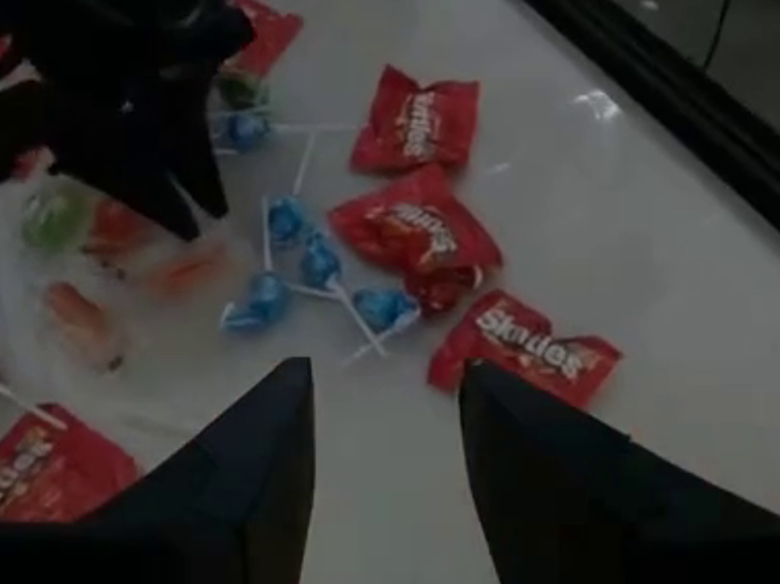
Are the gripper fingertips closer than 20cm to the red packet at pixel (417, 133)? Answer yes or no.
No
